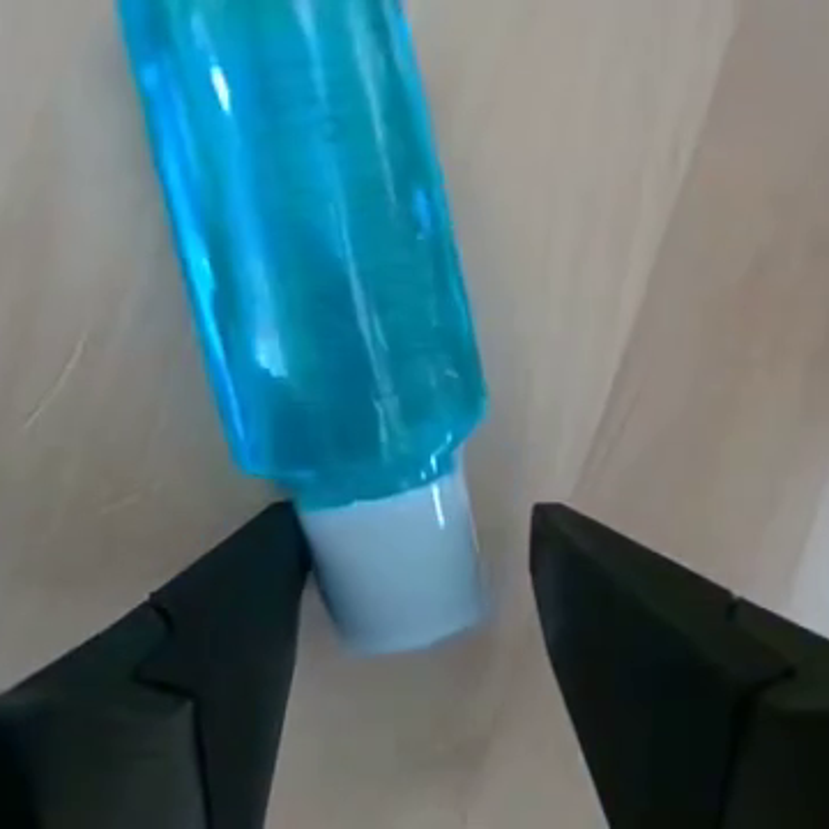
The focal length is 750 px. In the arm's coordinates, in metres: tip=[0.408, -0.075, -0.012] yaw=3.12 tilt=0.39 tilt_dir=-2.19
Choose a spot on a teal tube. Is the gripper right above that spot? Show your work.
Teal tube: at (300, 254)
Spot straight below the gripper: (425, 534)
Gap right in the picture ≈ -0.022 m
Gap up in the picture ≈ 0.037 m
Picture right, in the arm's axes = (cos(yaw), sin(yaw)) = (cos(3.12), sin(3.12)) = (-1.000, 0.022)
Picture up, in the arm's axes = (-sin(yaw), cos(yaw)) = (-0.022, -1.000)
Move = gap right · picture right + gap up · picture up = -0.022 · (-1.000, 0.022) + 0.037 · (-0.022, -1.000) = (0.021, -0.037) m
Goal = tip + move = (0.408, -0.075) + (0.021, -0.037) = (0.429, -0.112) m
Length of the move = √(0.021² + (-0.037)²) = 0.043 m
Lined up (within 0.02 m)? 0.043 ≥ 0.02, so no
